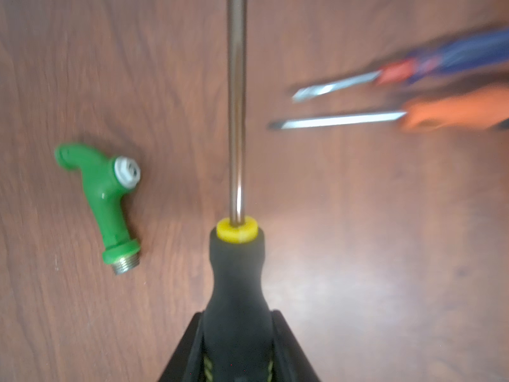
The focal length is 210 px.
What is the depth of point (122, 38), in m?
0.18
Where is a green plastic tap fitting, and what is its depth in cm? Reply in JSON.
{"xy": [110, 177], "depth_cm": 16.5}
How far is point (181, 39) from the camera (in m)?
0.18
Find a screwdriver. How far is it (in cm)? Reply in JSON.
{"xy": [488, 48], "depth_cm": 15.3}
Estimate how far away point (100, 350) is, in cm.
20.1
